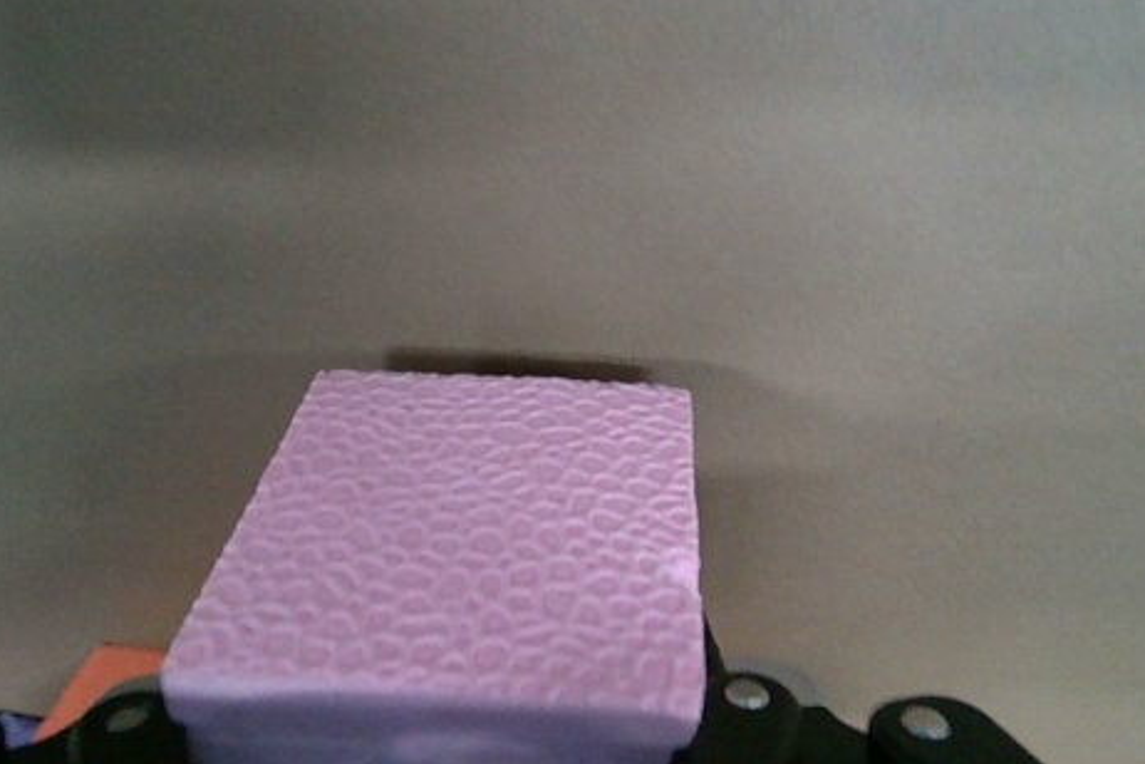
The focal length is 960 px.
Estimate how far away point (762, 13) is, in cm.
14.0
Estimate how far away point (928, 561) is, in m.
0.170
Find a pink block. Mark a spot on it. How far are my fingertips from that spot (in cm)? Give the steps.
Where the fingertips would meet: at (483, 603), depth ~ 16.4 cm
Pink block: at (437, 646), depth ~ 10.6 cm
Ahead = object depth - fingertip depth = 10.6 - 16.4 = -5.8 cm
Right of the fingertips ~ -0.1 cm
Down from the fingertips ~ -1.6 cm
Total distance = sqrt(ahead**2 + right**2 + down**2) = sqrt((-5.8)**2 + (-0.1)**2 + (-1.6)**2) = 6.0 cm
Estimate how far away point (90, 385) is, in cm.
18.0
